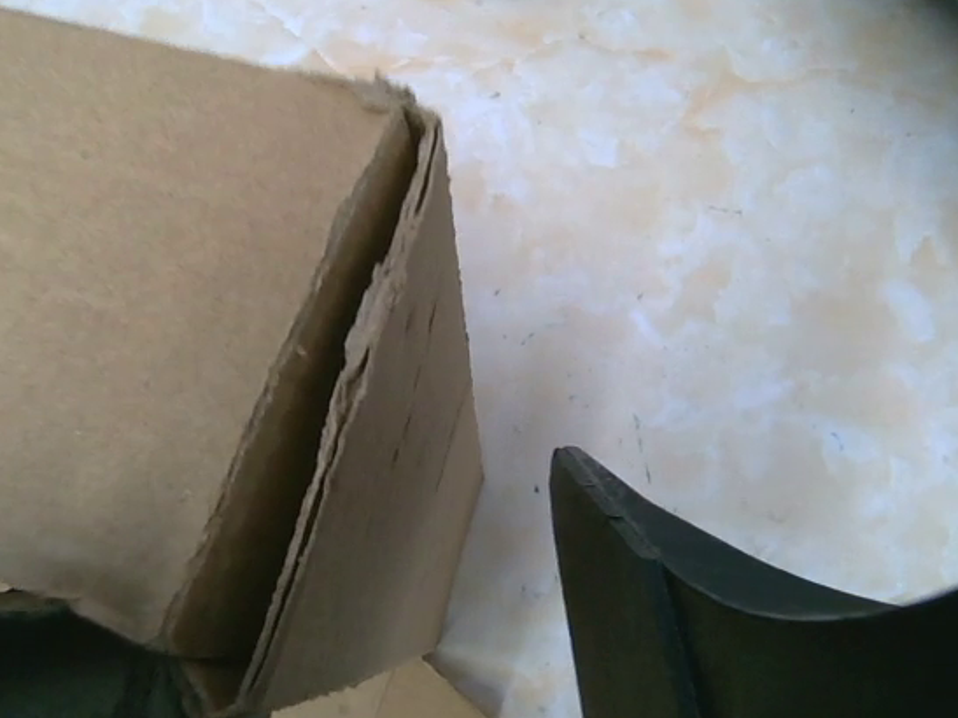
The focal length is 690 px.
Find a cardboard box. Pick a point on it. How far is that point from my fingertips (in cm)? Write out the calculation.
Where the fingertips would meet: at (424, 471), depth ≈ 14.9 cm
Cardboard box: at (179, 389), depth ≈ 7.2 cm
Ahead = object depth - fingertip depth = 7.2 - 14.9 = -7.7 cm
Right of the fingertips ≈ -2.4 cm
Down from the fingertips ≈ -1.9 cm
Straight-line distance = √(ahead² + right² + down²) = √((-7.7)² + (-2.4)² + (-1.9)²) = 8.3 cm
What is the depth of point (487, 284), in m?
0.262
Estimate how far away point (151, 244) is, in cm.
7.7
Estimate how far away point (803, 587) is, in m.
0.078
